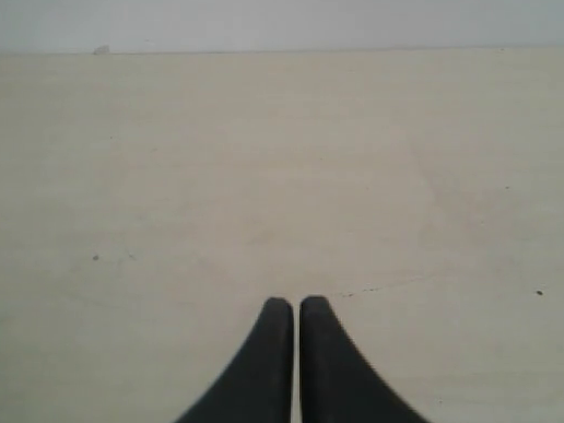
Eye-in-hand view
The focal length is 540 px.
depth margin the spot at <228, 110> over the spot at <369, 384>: 46.0 cm
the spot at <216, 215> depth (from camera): 41.3 cm
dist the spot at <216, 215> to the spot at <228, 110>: 16.5 cm
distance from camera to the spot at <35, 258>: 38.1 cm
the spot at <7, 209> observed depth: 42.4 cm
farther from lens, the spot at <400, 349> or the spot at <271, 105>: the spot at <271, 105>
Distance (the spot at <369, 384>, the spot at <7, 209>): 41.1 cm
